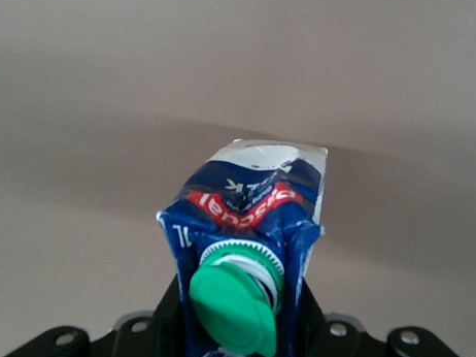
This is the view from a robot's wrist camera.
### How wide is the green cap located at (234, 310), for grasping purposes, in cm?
3.2

